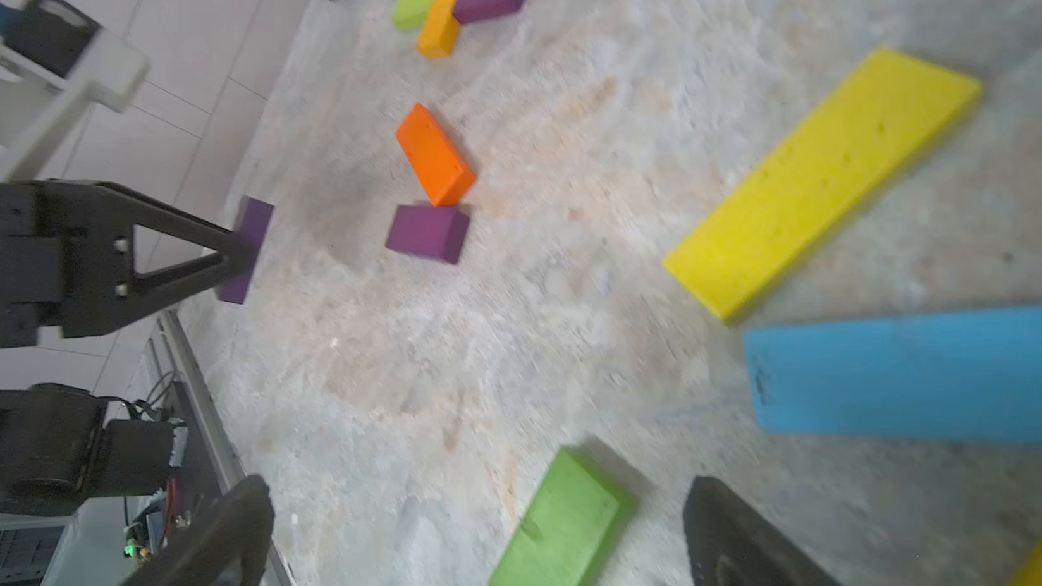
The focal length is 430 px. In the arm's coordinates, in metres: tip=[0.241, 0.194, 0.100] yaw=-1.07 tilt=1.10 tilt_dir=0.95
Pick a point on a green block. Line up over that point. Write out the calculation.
Green block: pixel (560, 533)
Spot straight below the gripper: (633, 491)
Error right in the picture ~ -0.026 m
Error up in the picture ~ -0.013 m
Picture right, in the arm's axes = (cos(yaw), sin(yaw)) = (cos(-1.07), sin(-1.07)) = (0.480, -0.877)
Picture up, in the arm's axes = (-sin(yaw), cos(yaw)) = (0.877, 0.480)
Move = error right * picture right + error up * picture up = -0.026 * (0.480, -0.877) + (-0.013) * (0.877, 0.480) = (-0.024, 0.017) m
Target = tip + move = (0.241, 0.194) + (-0.024, 0.017) = (0.217, 0.211) m
Distance to move = sqrt((-0.024)**2 + 0.017**2) = 0.029 m
Lined up before moving (within 0.02 m)? 0.029 >= 0.02, so no
